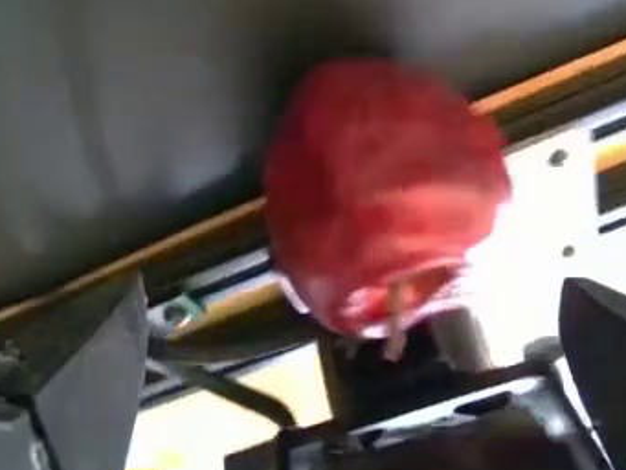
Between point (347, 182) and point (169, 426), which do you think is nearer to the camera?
point (347, 182)

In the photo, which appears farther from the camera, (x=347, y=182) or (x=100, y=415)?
(x=347, y=182)

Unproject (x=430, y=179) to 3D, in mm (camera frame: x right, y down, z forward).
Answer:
(28, -13, 142)

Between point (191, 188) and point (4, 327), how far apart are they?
0.102 metres

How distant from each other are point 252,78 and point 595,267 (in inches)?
6.25

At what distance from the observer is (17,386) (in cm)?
6.6

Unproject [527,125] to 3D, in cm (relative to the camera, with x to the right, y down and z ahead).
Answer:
(7.1, -3.6, 19.6)

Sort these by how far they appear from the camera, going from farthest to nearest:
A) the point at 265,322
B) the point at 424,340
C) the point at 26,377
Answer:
the point at 265,322
the point at 424,340
the point at 26,377

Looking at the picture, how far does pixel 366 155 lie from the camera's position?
146 millimetres

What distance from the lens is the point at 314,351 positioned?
238 millimetres

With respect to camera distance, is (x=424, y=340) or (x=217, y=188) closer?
(x=424, y=340)

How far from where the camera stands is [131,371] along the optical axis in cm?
9.6

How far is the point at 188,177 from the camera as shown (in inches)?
8.17

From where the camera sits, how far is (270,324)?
0.237 meters

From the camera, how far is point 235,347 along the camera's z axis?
0.235 metres

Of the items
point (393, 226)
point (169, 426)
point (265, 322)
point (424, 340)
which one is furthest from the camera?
point (169, 426)

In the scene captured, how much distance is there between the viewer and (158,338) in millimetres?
230

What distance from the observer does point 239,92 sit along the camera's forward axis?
0.613 feet

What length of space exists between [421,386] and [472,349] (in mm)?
19

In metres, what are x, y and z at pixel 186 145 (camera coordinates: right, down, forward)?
(-0.042, -0.030, 0.198)

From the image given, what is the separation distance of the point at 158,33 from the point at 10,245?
102 millimetres

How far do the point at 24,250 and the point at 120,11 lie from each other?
102 millimetres

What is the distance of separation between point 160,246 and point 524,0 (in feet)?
0.494
